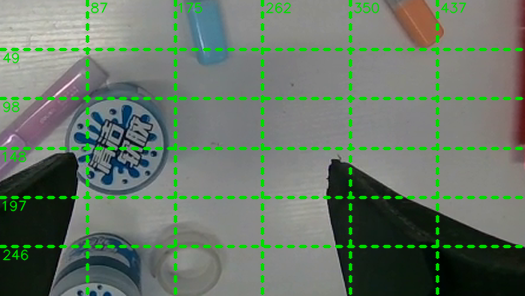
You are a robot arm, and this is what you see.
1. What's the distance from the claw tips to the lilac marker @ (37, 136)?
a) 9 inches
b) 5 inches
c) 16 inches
a)
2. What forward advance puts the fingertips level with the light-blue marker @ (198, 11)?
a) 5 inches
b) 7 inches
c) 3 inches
b)
